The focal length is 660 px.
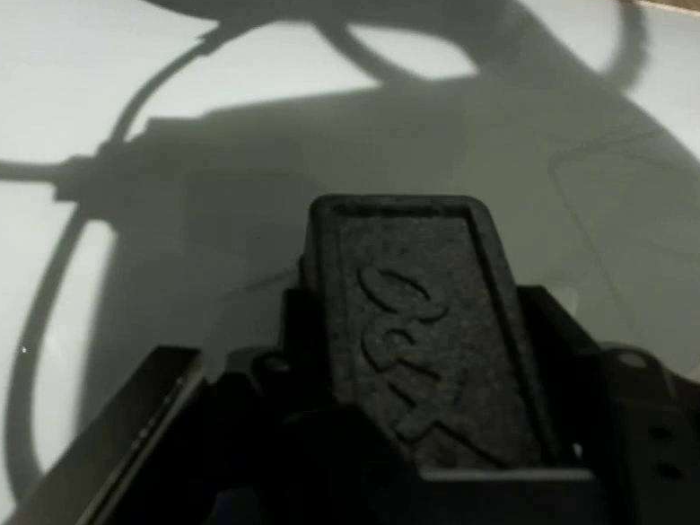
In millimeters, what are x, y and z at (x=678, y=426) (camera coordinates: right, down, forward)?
(49, 24, 102)

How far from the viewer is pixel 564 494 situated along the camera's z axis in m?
0.095

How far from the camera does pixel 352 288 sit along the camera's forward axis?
0.153m

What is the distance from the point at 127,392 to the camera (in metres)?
0.110

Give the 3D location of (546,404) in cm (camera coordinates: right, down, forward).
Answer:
(4.0, 2.9, 13.6)

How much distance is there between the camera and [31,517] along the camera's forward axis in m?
0.083

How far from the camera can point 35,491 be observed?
0.286 feet

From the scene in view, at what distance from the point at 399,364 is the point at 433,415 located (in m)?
0.013

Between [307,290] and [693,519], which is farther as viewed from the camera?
[307,290]

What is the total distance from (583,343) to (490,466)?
3.2 centimetres

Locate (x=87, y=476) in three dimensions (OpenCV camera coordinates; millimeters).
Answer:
(-37, 30, 90)

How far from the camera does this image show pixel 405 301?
15.3 cm

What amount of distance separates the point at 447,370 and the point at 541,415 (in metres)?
0.020

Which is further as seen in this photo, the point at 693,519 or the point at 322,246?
the point at 322,246

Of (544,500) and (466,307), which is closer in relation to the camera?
(544,500)

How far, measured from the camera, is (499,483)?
97 millimetres

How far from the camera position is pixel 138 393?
0.110 metres

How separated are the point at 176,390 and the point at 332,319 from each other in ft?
0.145

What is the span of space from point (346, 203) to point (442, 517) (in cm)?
10.1

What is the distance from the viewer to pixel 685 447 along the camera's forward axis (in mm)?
97

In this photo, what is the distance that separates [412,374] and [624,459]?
0.174ft
